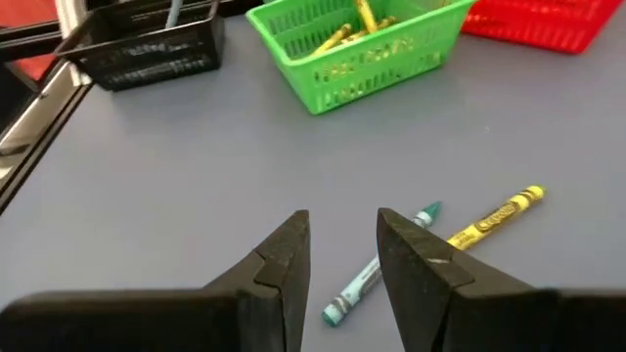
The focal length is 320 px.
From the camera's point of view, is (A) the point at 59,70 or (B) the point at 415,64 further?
(A) the point at 59,70

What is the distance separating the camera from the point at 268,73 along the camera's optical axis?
312 millimetres

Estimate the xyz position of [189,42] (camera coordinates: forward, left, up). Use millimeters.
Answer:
(301, 117, 125)

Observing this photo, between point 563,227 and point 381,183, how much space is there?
0.323 ft

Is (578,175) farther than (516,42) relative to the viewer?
No

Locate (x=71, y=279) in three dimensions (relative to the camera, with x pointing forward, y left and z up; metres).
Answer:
(0.197, 0.150, -0.065)

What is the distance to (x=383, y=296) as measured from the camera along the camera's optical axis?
0.159m

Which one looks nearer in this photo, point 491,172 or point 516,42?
point 491,172

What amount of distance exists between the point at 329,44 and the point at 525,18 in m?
0.160

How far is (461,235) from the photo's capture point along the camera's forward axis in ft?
0.547

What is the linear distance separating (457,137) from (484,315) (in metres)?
0.189

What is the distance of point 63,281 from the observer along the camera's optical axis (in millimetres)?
197

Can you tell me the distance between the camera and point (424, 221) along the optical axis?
176 millimetres

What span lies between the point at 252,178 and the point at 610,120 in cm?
24.0

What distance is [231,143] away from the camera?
0.255 m

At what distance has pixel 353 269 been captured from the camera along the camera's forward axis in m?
0.171

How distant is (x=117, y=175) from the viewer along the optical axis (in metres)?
0.253

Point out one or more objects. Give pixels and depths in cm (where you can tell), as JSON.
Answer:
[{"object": "yellow crayon", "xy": [494, 220], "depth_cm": 16.9}, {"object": "blue-green crayon", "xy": [377, 269]}]
